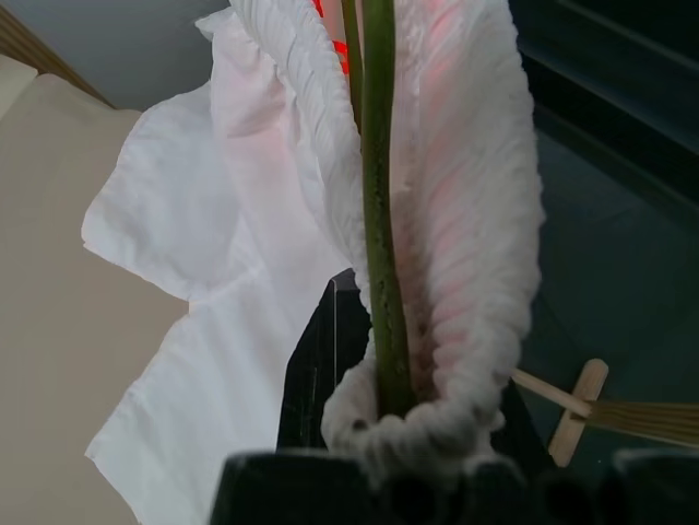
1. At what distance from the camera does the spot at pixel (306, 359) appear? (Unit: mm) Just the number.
71
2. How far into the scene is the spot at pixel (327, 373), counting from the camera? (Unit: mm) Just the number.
70
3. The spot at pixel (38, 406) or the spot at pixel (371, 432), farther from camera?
spot at pixel (38, 406)
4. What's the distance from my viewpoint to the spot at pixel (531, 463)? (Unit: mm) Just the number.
63
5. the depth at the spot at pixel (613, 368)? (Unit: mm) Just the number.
980
